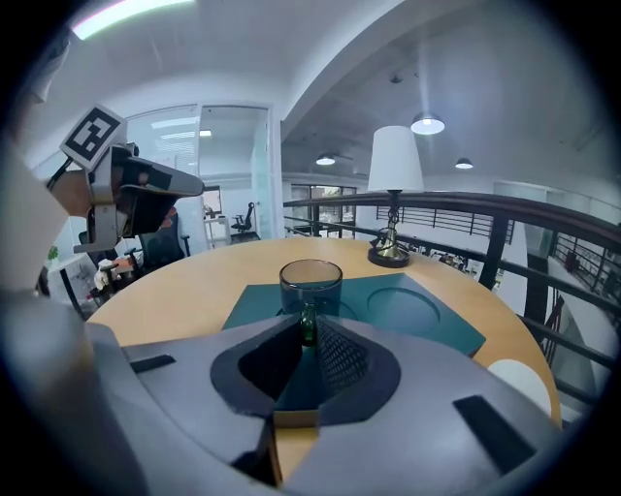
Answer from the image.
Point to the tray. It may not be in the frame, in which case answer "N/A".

(432, 325)

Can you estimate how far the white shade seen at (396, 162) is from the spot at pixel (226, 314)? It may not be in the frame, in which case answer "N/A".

Looks like 0.48 m.

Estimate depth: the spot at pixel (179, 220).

The camera is 1.36 m from the spot at pixel (179, 220).

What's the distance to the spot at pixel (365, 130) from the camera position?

Looks like 3.28 m.

